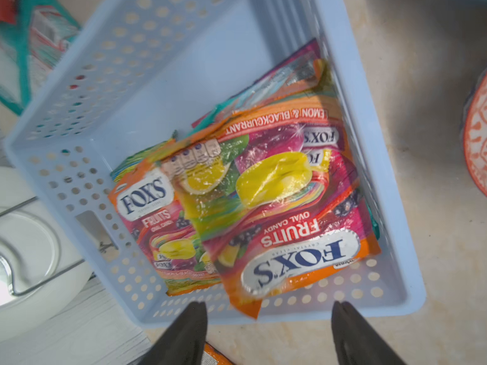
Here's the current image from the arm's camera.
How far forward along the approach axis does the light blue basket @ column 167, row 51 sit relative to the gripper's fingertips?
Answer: 15.3 cm.
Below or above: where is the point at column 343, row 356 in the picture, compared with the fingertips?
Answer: Below.
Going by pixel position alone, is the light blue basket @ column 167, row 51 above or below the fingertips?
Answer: Above.
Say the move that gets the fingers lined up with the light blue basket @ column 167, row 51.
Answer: Left: 8.4 cm / up: 10.6 cm.
